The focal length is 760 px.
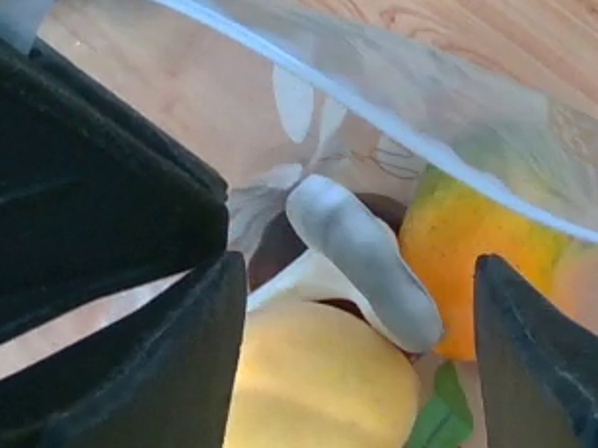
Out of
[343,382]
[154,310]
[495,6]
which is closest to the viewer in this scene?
[154,310]

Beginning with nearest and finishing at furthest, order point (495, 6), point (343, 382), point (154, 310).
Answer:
point (154, 310)
point (343, 382)
point (495, 6)

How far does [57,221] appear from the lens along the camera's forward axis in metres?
0.129

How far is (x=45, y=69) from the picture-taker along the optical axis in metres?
0.122

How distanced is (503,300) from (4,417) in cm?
7.1

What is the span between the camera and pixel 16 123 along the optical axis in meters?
0.116

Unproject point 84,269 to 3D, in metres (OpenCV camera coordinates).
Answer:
(-0.037, 0.008, 0.138)

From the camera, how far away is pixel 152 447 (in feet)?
0.311

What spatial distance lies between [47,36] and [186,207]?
0.341m

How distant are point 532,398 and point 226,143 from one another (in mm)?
328

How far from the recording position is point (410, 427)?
234mm

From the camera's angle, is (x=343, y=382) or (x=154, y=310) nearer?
(x=154, y=310)

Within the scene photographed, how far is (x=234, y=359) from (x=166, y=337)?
0.040m

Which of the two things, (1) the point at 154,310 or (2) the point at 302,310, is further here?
(2) the point at 302,310

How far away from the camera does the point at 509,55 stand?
378 mm

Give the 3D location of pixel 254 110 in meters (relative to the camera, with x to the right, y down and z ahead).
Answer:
(-0.023, -0.060, 0.403)

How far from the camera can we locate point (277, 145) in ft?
1.294

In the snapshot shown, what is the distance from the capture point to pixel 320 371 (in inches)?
8.79

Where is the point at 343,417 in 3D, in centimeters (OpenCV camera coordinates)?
(1.4, 5.6, 22.2)

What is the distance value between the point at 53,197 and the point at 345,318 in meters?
0.128

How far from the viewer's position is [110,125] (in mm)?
126

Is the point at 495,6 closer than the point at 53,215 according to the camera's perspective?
No

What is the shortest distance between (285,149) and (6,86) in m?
0.285
